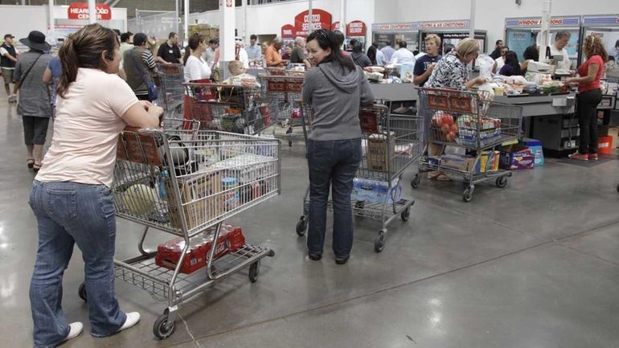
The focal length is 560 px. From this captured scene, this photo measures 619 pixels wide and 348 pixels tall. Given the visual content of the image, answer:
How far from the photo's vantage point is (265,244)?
4.53 m

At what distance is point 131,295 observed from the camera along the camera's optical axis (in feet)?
11.7

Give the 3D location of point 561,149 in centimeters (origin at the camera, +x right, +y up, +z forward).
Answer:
(366, 36, 816)

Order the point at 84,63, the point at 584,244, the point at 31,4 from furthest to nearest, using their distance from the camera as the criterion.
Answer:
the point at 31,4
the point at 584,244
the point at 84,63

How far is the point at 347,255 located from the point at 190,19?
94.3 feet

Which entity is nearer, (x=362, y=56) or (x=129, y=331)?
(x=129, y=331)

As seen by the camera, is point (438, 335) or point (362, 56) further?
point (362, 56)

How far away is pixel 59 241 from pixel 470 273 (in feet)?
8.90

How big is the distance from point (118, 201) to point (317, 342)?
1.41m

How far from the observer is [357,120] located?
3.98 meters

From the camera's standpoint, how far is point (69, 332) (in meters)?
3.00

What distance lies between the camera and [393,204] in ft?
16.0

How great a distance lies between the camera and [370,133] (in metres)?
4.50

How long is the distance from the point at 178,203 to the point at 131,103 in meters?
0.58

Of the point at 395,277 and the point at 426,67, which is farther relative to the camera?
the point at 426,67

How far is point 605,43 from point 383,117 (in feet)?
40.5

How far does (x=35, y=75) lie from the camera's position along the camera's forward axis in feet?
21.1

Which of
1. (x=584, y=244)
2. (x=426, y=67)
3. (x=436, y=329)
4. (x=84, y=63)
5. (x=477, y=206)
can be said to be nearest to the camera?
(x=84, y=63)

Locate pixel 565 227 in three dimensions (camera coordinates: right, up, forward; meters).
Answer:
(2.33, -0.48, 5.11)

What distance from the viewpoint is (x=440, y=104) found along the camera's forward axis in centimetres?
598

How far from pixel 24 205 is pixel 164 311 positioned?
3061 millimetres

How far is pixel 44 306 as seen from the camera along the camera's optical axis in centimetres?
281

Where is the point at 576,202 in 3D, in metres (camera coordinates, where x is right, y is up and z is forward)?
(2.81, -0.30, 5.92)
